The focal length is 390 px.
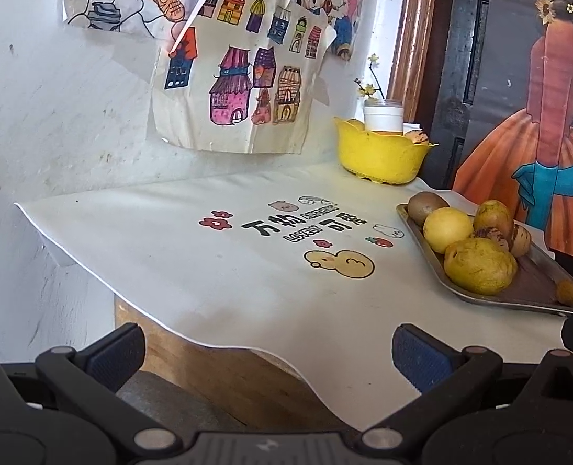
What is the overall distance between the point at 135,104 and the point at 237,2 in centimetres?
19.9

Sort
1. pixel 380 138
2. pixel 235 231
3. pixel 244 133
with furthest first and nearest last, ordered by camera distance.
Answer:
pixel 380 138 → pixel 244 133 → pixel 235 231

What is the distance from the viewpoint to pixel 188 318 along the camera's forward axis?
220 mm

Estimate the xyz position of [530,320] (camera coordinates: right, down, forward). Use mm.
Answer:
(223, 79, 296)

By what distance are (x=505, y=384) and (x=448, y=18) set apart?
1.110 m

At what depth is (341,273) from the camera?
1.059 feet

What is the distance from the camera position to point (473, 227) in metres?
0.407

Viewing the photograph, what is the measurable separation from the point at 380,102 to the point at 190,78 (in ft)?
1.350

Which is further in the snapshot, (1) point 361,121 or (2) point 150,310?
(1) point 361,121

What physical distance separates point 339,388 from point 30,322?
1.154 ft

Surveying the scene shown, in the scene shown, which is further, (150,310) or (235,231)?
(235,231)

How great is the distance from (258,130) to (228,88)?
0.302 ft

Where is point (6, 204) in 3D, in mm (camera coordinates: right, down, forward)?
(-268, -27, 300)

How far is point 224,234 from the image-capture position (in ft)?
1.150

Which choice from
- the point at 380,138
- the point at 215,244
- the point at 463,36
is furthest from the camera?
the point at 463,36

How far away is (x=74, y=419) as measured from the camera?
0.058 meters

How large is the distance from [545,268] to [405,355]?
413mm

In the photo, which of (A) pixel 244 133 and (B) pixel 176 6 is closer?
(B) pixel 176 6

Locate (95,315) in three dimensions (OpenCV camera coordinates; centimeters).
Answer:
(-23.6, 10.4, 43.3)

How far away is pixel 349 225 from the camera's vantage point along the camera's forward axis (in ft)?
1.504

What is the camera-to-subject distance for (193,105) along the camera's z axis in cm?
46.5

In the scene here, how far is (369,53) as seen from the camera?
32.21 inches

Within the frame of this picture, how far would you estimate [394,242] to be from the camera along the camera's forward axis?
0.429m
